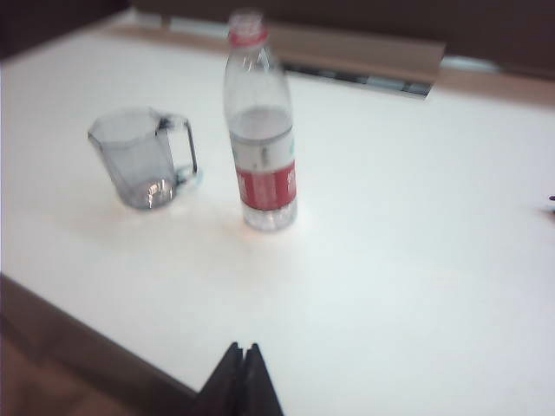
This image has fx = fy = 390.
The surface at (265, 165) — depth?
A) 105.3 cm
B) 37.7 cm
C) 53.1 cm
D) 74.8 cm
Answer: B)
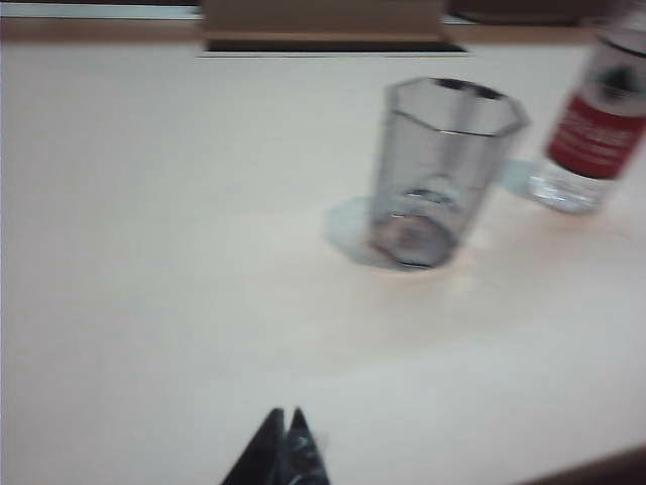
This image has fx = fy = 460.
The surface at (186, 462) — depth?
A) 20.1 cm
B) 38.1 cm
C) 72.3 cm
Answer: A)
